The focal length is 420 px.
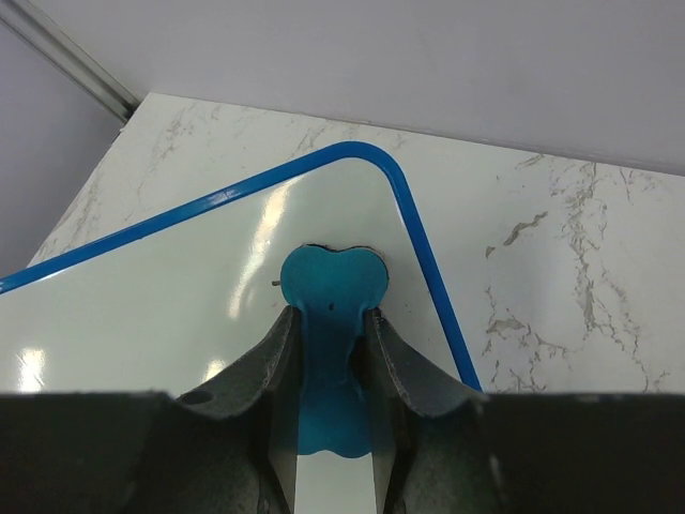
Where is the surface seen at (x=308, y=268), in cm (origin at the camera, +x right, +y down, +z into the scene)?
(-1.0, 0.3, 13.5)

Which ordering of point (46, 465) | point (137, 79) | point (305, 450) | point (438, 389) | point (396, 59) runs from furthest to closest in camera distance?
point (137, 79) → point (396, 59) → point (305, 450) → point (438, 389) → point (46, 465)

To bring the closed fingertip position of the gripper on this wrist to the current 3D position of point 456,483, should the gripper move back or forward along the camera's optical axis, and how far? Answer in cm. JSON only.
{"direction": "back", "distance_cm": 10.2}

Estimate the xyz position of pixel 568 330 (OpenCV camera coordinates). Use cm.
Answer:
(12.1, 3.8, 22.1)

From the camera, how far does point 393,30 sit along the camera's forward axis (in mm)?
240

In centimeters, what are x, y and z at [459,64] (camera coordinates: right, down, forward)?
(6.9, -11.2, 24.1)

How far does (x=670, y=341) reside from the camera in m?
0.201

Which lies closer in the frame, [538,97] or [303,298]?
[303,298]

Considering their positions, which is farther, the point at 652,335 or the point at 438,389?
the point at 652,335

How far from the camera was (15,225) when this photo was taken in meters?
0.493

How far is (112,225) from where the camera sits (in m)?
0.419

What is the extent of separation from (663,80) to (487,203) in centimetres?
10.6

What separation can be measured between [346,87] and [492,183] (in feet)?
0.424

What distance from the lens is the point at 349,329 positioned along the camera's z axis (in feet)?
0.440

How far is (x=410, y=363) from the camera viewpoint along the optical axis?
0.095 metres

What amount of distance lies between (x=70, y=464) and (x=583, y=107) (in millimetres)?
267

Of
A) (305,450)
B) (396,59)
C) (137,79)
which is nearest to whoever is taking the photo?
(305,450)

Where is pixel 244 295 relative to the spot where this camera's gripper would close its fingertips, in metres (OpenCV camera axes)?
(-0.036, -0.006, 0.017)

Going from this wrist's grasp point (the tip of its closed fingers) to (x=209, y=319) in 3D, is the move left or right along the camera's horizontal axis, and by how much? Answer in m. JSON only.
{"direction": "left", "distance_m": 0.051}

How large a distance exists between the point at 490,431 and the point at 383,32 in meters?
0.256

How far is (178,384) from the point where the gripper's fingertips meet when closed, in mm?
73

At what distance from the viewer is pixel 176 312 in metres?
0.170

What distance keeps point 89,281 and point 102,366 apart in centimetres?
3.6

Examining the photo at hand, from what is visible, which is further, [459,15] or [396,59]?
[396,59]

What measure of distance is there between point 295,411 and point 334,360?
2.4 cm

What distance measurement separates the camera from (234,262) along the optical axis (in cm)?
16.3

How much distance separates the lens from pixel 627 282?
0.719 ft
